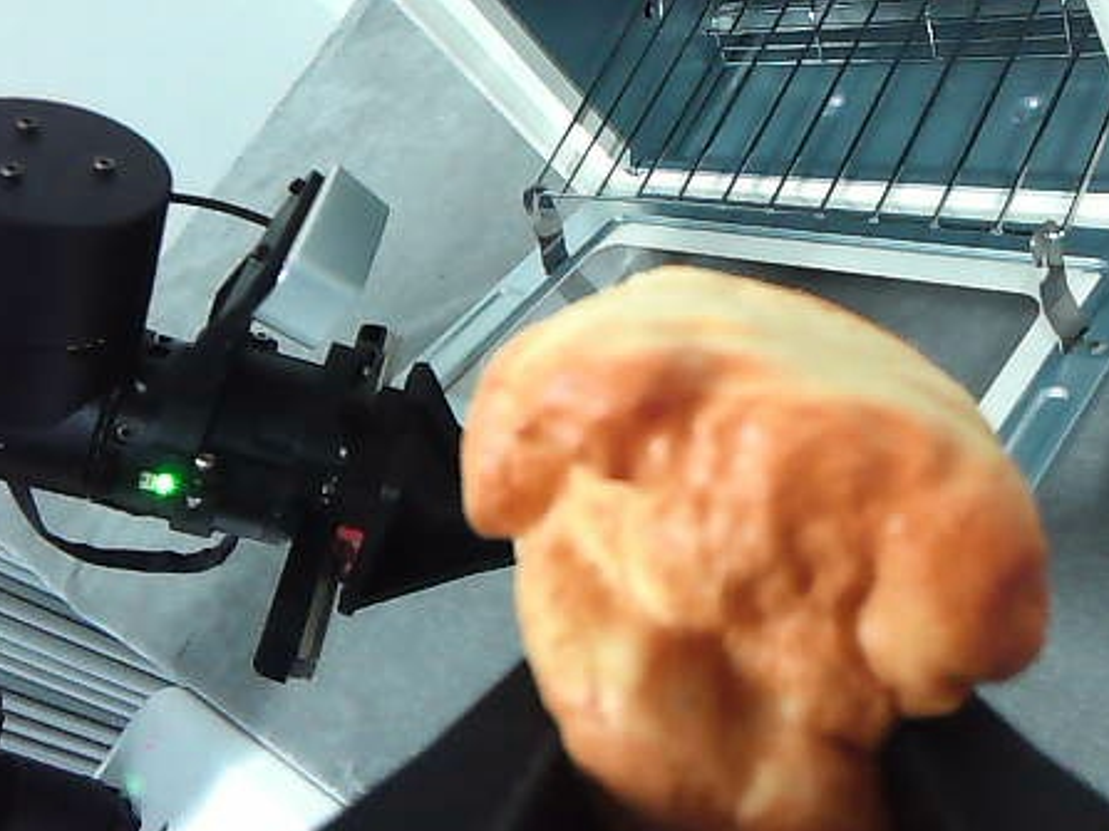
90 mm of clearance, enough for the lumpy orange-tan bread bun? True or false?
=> true
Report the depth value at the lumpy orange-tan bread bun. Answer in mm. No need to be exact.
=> 79 mm
